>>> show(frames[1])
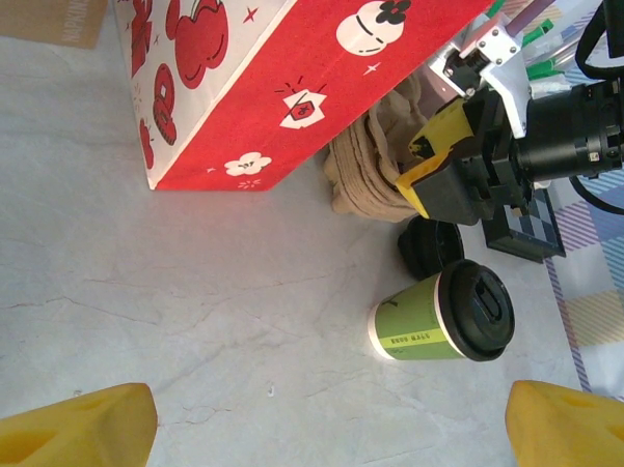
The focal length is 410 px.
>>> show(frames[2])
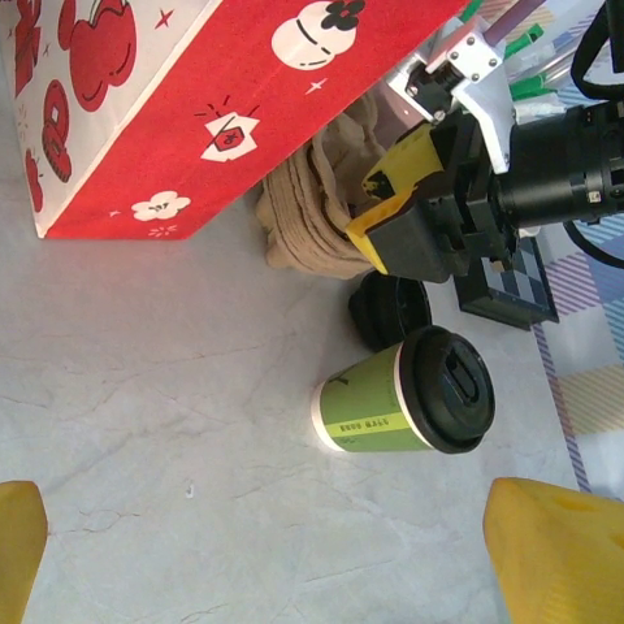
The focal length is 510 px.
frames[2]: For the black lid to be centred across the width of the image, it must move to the left.
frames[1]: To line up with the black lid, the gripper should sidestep right.
